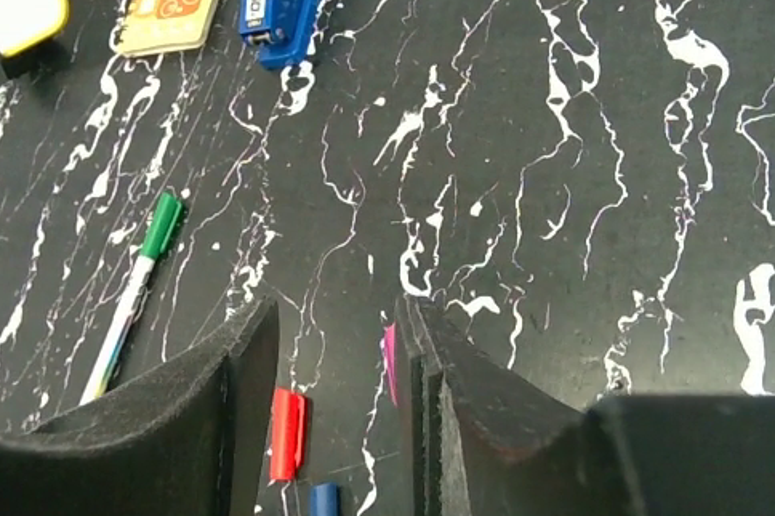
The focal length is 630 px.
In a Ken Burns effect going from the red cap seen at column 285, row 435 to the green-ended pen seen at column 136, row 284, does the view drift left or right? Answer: left
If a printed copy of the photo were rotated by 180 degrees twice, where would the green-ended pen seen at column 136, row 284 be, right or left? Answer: left
